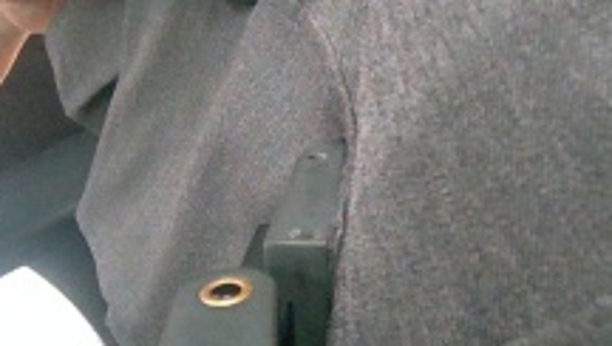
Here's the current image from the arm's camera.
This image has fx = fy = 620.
If you measured straight from pixel (392, 106) to pixel (114, 233) with a ruler, what would you get? No need to be exact. Tell me briefly.
Answer:
Pixel (114, 233) lies at a distance from pixel (392, 106) of about 6 inches.
is pixel (386, 242) further away than 1.5 inches from cam
Answer:
Yes
Which one is deeper in the image, pixel (262, 310) or pixel (114, 233)? Tell me briefly.
Answer:
Of the two, pixel (114, 233) and pixel (262, 310), the farther is pixel (114, 233).
What's the z-distance of pixel (463, 182) from the camera? No need to be exact. Tell me briefly.
Answer:
The z-distance from the camera to pixel (463, 182) is 3 inches.
Pixel (392, 106) further away than pixel (599, 63)?
Answer:
Yes
